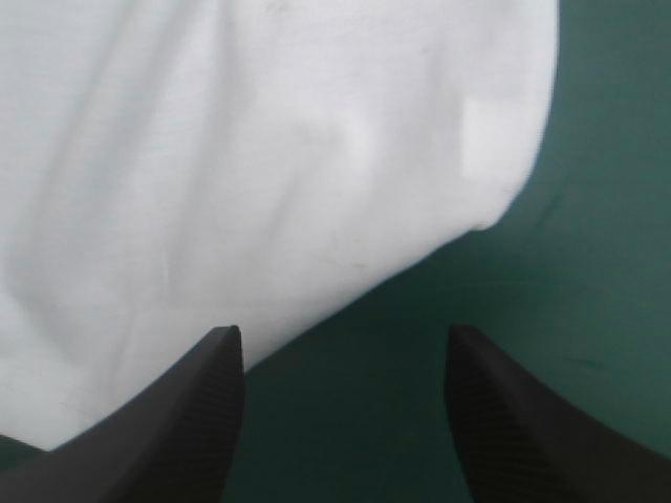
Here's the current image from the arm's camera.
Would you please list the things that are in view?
In view are a piece of white fabric, a dark green surface beneath it, and two dark gripper fingers at the bottom edge.
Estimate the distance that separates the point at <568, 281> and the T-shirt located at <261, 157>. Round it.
10 centimetres
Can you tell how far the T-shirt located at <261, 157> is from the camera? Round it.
15 centimetres
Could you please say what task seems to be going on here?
It seems that the gripper is being used to handle a piece of fabric, perhaps to fold or straighten it.
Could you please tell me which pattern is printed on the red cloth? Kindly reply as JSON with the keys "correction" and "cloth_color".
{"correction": "The cloth is not red; it is white and looks plain, with no printed pattern visible.", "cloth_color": "white"}
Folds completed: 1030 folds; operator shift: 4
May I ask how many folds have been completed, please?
So far, 1030 folds have been completed.
